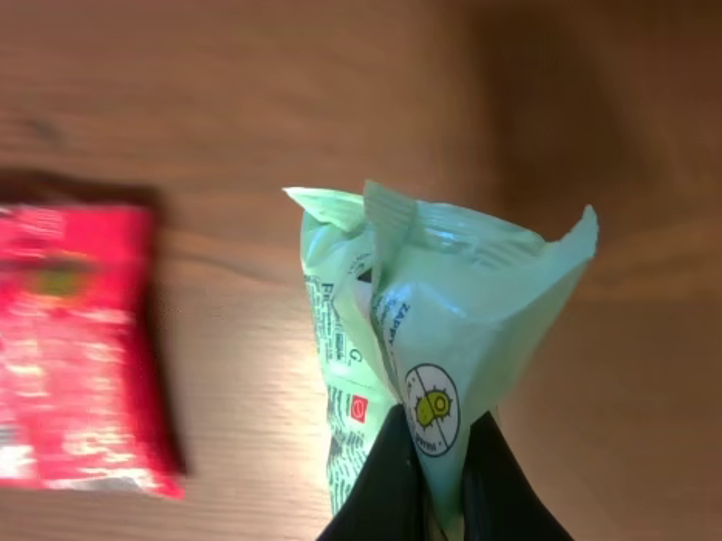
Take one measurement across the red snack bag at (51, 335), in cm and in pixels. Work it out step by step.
Physical span ~ 14.1 cm
Edges: (39, 208), (66, 488)
Span in pixels = sqrt((66 - 39)**2 + (488 - 208)**2) = 281 px
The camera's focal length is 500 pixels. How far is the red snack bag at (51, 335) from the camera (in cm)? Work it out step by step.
Depth = focal length * physical span / span in pixels = 500 * 14.1 / 281 = 25.1 cm
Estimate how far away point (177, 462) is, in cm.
27.9
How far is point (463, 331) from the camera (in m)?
0.080
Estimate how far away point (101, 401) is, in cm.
23.9
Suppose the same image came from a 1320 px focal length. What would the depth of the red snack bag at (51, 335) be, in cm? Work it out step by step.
Depth = focal length * physical span / span in pixels = 1320 * 14.1 / 281 = 66.2 cm
